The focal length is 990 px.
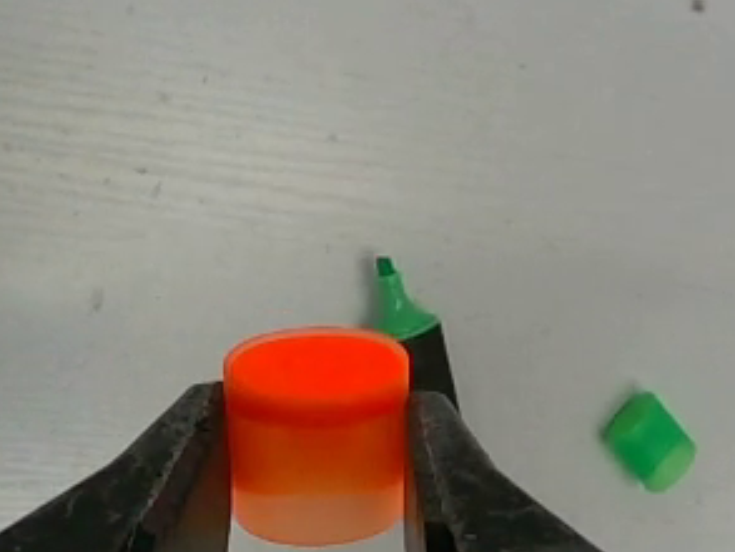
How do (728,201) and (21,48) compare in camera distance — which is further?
(728,201)

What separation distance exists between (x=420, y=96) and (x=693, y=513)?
207 mm

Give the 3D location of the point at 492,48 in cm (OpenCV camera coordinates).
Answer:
(4.4, -7.9, 34.7)

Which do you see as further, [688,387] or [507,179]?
[688,387]

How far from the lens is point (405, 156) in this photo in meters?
0.335

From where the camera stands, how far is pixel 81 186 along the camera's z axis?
291mm

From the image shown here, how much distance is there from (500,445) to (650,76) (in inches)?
5.94

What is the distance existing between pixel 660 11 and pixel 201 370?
219 millimetres

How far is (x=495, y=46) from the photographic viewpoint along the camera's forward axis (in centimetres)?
34.7

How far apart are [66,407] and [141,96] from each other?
9.6 cm

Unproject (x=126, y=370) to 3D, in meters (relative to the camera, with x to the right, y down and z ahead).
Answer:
(-0.074, 0.029, 0.301)

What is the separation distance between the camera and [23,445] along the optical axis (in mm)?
289

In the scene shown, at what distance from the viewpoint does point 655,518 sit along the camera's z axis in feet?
1.292

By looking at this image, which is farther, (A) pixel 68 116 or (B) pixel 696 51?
(B) pixel 696 51

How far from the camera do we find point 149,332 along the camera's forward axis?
0.303 m

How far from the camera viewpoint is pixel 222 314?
312 millimetres

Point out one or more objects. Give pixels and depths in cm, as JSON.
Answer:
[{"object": "orange cap", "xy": [314, 432], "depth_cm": 13.4}]

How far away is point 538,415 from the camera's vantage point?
1.200 ft
